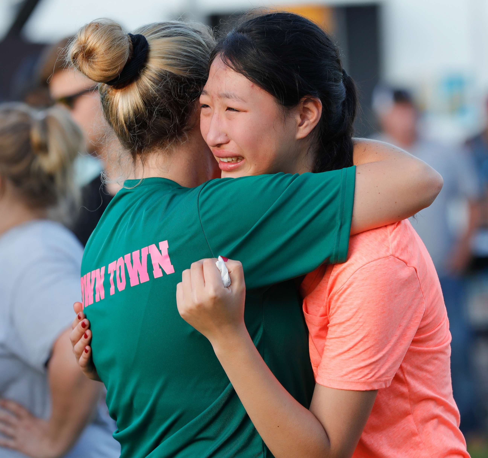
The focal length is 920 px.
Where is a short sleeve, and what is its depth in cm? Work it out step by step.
Location: (279, 222)
Edges: (203, 228), (351, 216)
Size in the image = sqrt((351 - 203)**2 + (228 - 216)**2) = 148 px
Real size ~ 20.9 cm
Distance from the camera = focal length * real size / size in the image = 920 * 20.9 / 148 = 129.9 cm
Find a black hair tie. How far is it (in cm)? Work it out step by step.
Location: (133, 62)
Edges: (119, 87), (145, 36)
Size in the image = sqrt((145 - 119)**2 + (87 - 36)**2) = 57 px
Real size ~ 8.7 cm
Distance from the camera = focal length * real size / size in the image = 920 * 8.7 / 57 = 140.4 cm
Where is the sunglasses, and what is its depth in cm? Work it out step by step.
Location: (73, 98)
Edges: (54, 103), (96, 87)
Size in the image = sqrt((96 - 54)**2 + (103 - 87)**2) = 45 px
Real size ~ 11.3 cm
Distance from the camera = focal length * real size / size in the image = 920 * 11.3 / 45 = 231.0 cm
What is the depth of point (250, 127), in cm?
135.7
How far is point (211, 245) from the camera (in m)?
1.300
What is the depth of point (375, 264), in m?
1.280
